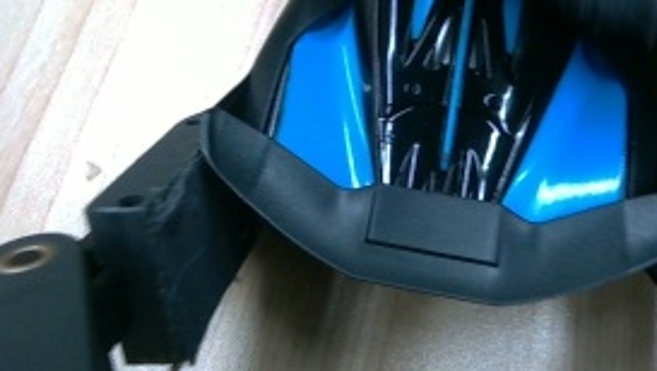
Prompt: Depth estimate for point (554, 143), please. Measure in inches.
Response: Approximately 2.9 inches

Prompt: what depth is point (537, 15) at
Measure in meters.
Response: Approximately 0.081 meters

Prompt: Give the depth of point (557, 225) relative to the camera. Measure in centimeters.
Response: Approximately 6.9 centimeters

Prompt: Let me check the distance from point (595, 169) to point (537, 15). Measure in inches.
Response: Approximately 1.1 inches

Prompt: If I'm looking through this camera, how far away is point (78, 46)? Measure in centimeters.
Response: Approximately 12.9 centimeters

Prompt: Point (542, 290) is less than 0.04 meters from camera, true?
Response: No

